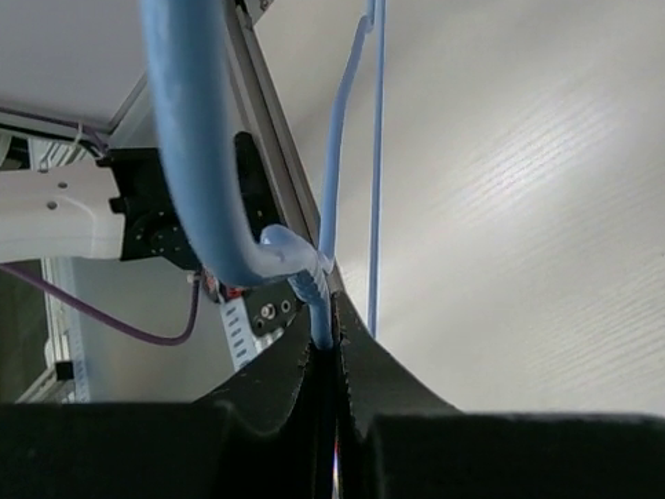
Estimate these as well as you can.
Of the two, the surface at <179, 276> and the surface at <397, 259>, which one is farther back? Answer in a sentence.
The more distant is the surface at <179, 276>.
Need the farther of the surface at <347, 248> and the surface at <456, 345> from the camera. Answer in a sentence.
The surface at <347, 248>, it's more distant.
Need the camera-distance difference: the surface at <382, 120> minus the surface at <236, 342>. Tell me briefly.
About -0.116 metres.
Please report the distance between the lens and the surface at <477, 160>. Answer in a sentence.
The camera is 0.365 metres from the surface at <477, 160>.
